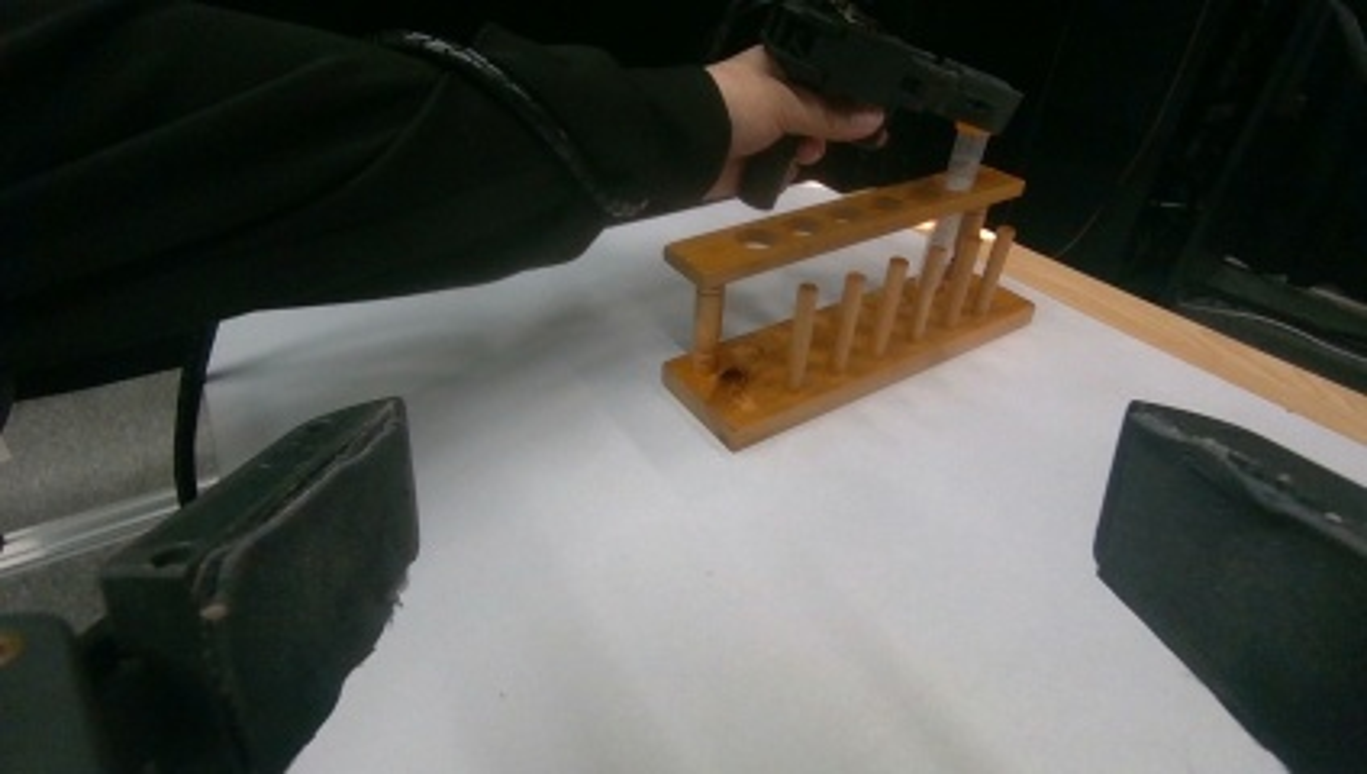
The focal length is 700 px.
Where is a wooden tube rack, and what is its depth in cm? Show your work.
Location: (765, 378)
Edges: (823, 205), (873, 392)
Size in the image = √((873 − 823)² + (392 − 205)²) = 194 px
Real size ≈ 10.4 cm
Depth = focal length × real size / size in the image = 700 × 10.4 / 194 = 37.5 cm
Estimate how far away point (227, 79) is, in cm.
23.1
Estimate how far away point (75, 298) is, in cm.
23.2
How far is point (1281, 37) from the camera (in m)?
1.20
